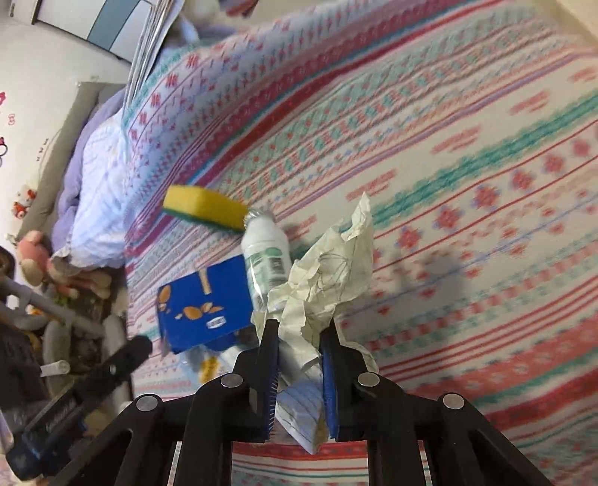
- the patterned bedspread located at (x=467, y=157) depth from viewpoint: 13.1cm.
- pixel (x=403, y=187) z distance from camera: 15.8cm.
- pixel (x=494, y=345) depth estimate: 10.4cm.
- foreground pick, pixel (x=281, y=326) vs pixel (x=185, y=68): Pixel (x=281, y=326).
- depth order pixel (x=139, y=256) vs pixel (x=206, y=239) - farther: Pixel (x=139, y=256).
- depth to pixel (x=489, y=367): 10.2cm.
